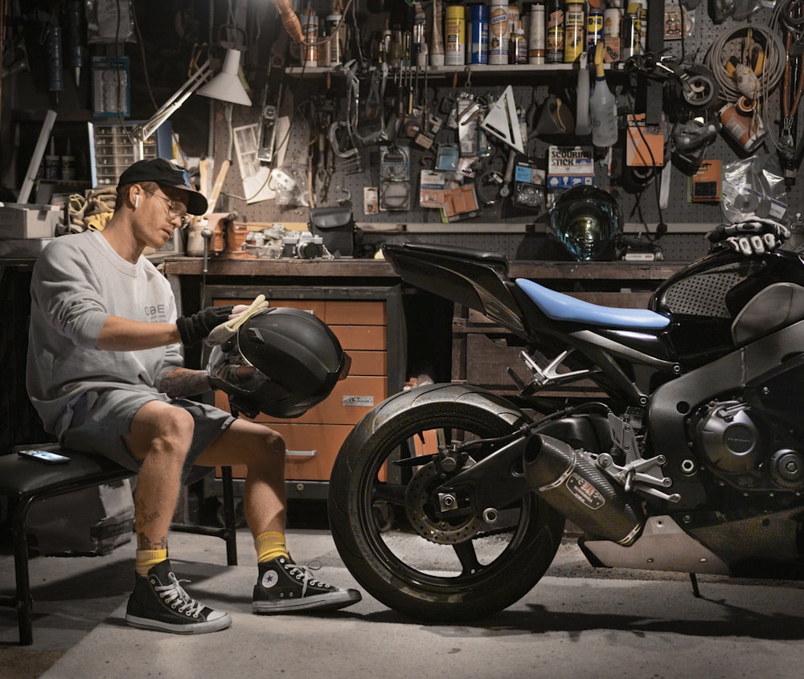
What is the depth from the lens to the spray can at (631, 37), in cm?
414.8
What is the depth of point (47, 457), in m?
2.582
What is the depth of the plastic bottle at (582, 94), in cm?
413.3
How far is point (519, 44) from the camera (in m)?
4.180
